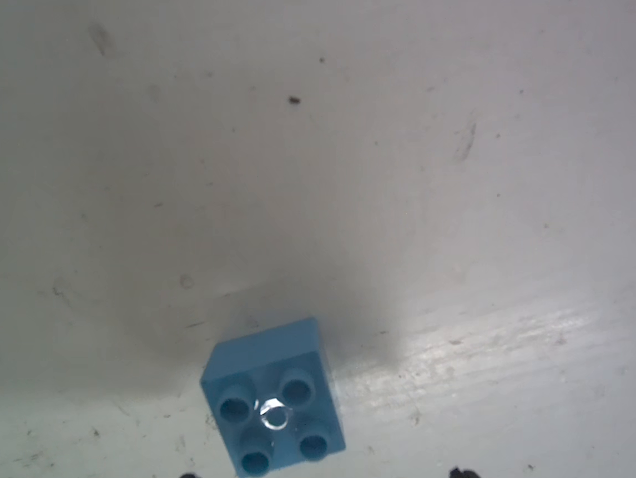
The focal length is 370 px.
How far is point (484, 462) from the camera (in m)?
0.133
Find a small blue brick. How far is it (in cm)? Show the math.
Position in the image: (265, 384)
Endpoints: (214, 415), (328, 385)
Size in the image = sqrt((328 - 214)^2 + (415 - 385)^2) = 118 px
Real size: about 3.0 cm
Depth = focal length * real size / size in the image = 370 * 3.0 / 118 = 9.4 cm
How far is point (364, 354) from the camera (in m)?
0.117
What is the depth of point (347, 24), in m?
0.088
